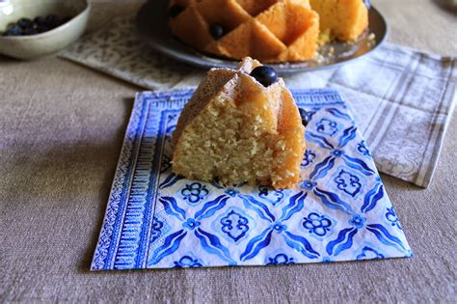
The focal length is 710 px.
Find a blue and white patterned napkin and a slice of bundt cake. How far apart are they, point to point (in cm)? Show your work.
Blue and white patterned napkin: at (245, 210), depth ≈ 42.4 cm
Slice of bundt cake: at (240, 129), depth ≈ 43.0 cm
Gap across the image ≈ 4.9 cm
Depth gap = 43.0 - 42.4 = 0.6 cm
Total distance = sqrt(gap across the image^2 + depth gap^2) = sqrt(4.9^2 + 0.6^2) = 4.9 cm
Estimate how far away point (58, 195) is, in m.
0.441
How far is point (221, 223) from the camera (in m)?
0.415
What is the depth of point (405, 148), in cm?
48.2
